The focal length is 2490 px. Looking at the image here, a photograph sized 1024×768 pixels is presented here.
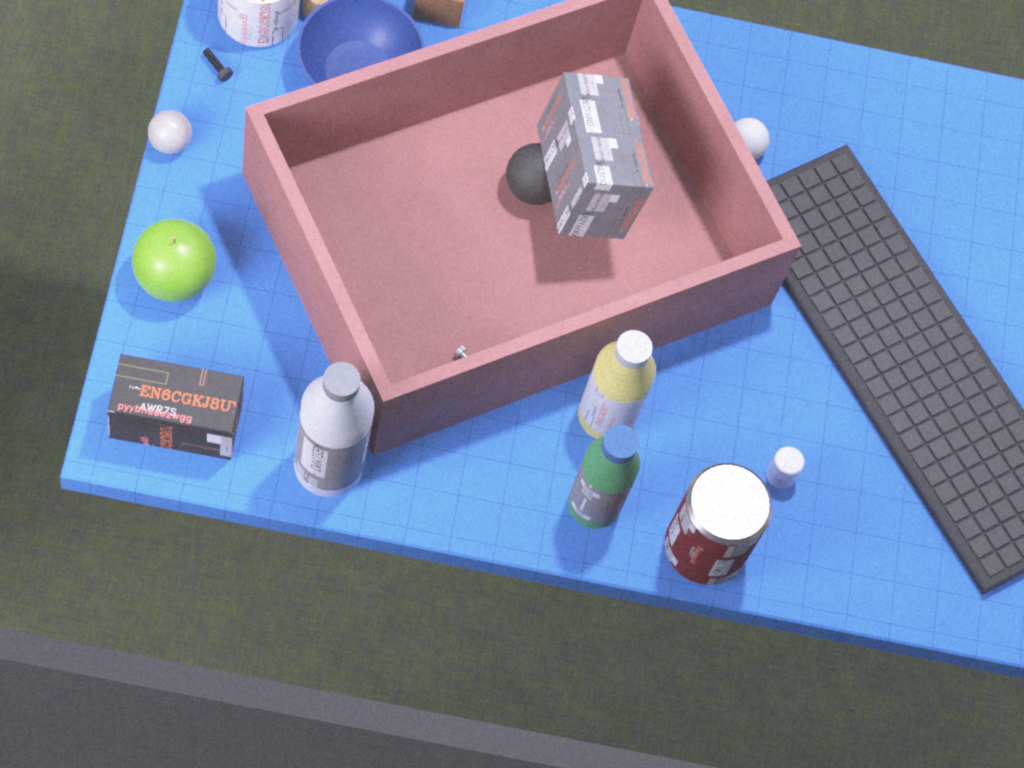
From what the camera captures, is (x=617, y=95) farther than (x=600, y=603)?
No

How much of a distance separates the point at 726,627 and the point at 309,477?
105.3 cm

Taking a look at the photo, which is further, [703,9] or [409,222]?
[703,9]

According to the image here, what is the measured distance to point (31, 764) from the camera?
5.976ft

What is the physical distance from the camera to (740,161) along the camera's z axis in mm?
2205

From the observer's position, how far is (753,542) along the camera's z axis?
2.083 metres

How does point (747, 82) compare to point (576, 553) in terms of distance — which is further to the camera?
point (747, 82)

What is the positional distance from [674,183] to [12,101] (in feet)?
4.020

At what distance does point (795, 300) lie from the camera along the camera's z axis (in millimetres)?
2283

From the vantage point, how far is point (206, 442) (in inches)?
83.81

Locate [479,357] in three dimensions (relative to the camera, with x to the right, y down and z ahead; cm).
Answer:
(-2.7, -2.2, 209.5)

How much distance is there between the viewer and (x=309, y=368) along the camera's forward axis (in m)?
2.202

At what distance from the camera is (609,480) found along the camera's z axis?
6.818 feet

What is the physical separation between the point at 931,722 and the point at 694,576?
0.995 meters

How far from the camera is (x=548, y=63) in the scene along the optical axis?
231.8 cm

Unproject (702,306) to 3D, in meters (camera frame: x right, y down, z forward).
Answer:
(0.169, -0.069, 2.205)

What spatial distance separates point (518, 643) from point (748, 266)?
3.191 feet
